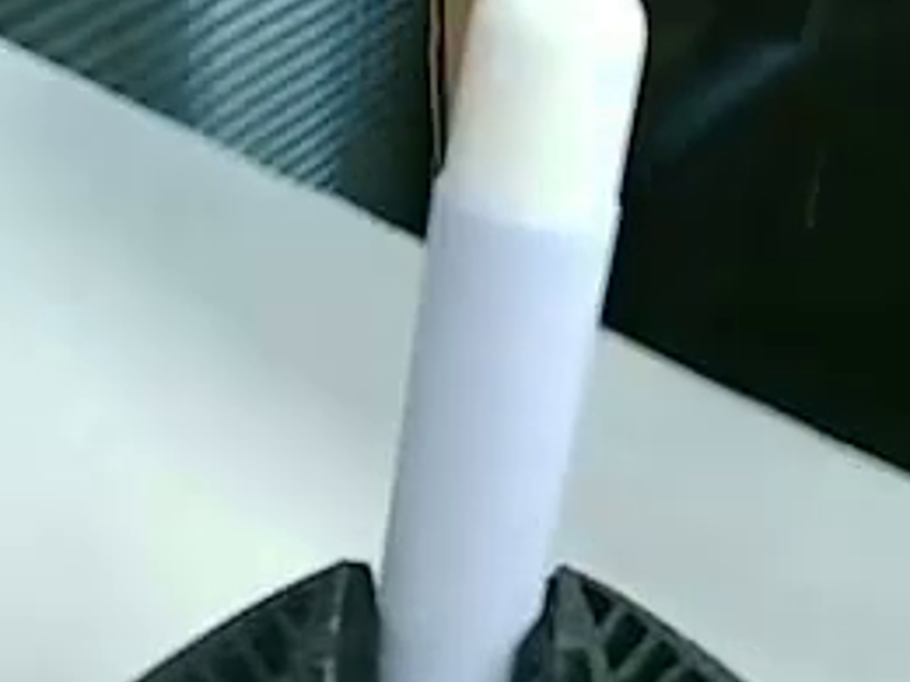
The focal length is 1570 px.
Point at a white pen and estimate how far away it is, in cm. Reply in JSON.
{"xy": [488, 365], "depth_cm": 12.3}
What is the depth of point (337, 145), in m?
1.43
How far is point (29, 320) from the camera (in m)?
0.51
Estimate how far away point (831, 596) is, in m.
0.46
